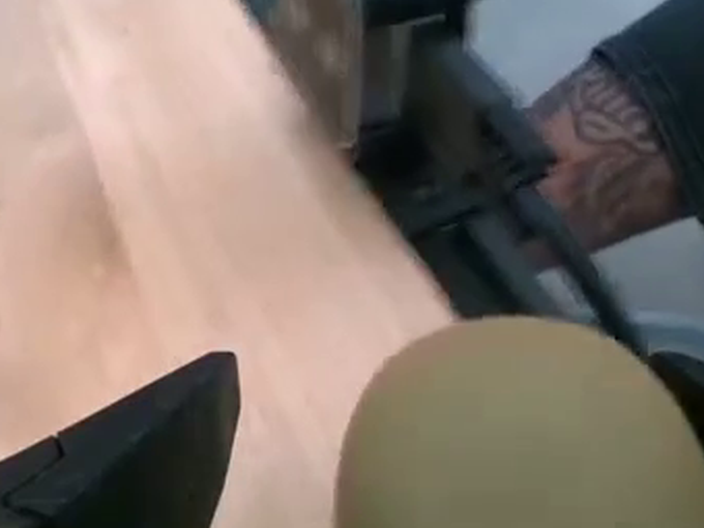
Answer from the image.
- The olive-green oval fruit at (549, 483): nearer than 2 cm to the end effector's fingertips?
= nope
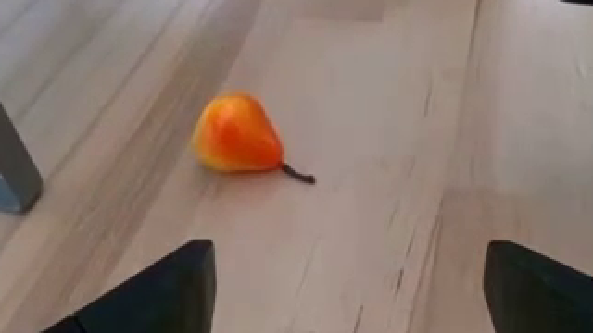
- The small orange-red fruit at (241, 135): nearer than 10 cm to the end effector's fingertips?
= nope
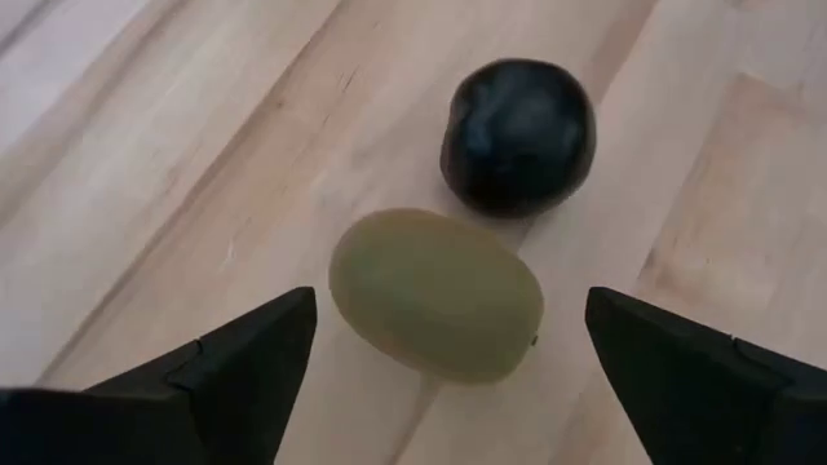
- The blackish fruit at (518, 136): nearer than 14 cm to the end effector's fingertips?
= yep
